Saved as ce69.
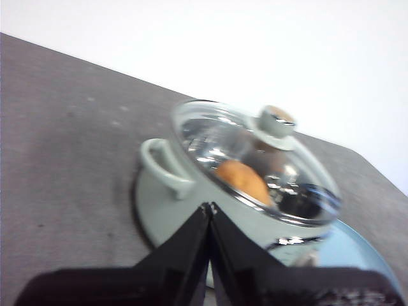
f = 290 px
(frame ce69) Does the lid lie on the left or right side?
right
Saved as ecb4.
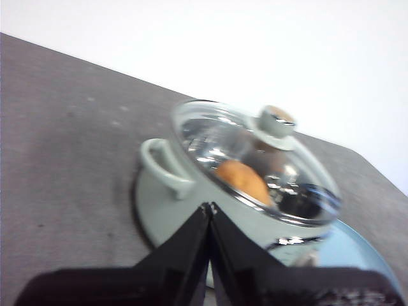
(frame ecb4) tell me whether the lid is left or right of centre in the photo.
right
